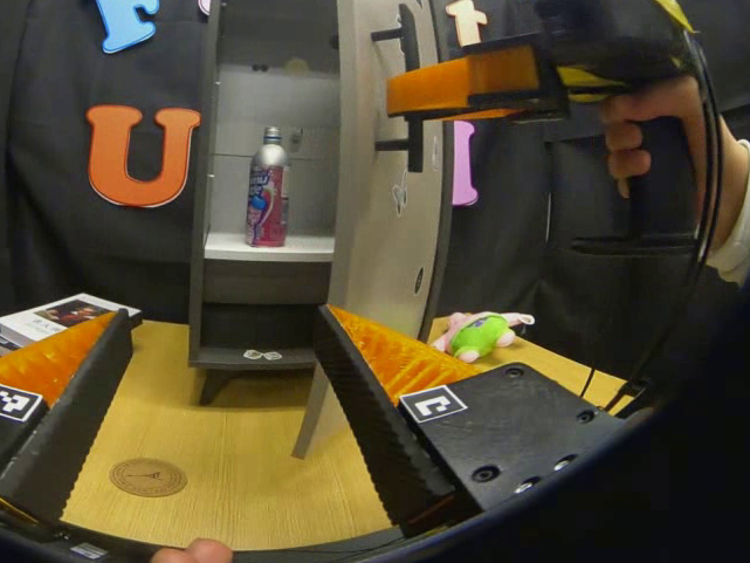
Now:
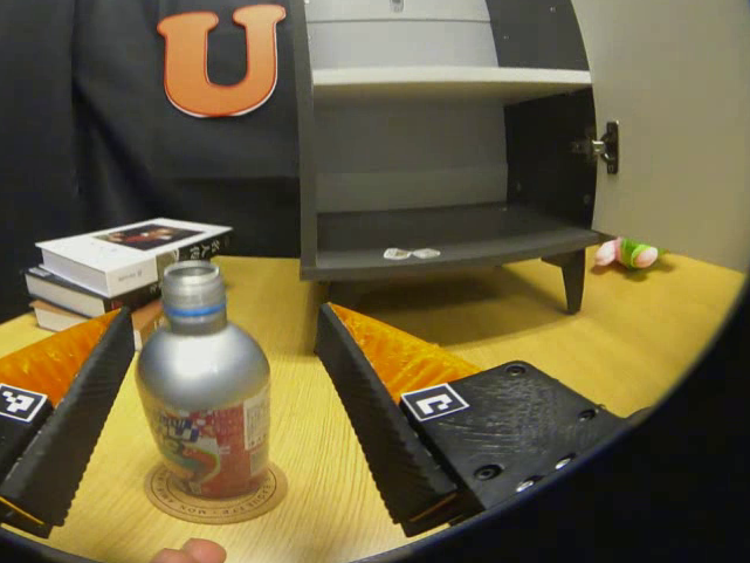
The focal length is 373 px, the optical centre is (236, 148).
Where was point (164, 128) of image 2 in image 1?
[85, 209]
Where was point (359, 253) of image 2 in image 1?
[228, 350]
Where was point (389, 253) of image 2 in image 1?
[247, 353]
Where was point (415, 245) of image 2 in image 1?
[268, 347]
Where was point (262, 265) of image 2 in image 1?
[165, 330]
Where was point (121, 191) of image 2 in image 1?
[46, 261]
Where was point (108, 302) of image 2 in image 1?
hidden
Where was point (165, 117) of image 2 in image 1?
[87, 200]
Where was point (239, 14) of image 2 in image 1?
[161, 114]
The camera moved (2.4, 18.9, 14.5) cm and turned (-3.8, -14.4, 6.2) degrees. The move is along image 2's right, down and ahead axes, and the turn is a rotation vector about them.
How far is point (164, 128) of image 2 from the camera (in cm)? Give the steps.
In image 1: (85, 209)
Lens distortion: too large to triangulate
Depth ≈ 82.2 cm
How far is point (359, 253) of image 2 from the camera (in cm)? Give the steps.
In image 1: (228, 350)
Lens distortion: too large to triangulate
Depth ≈ 35.3 cm
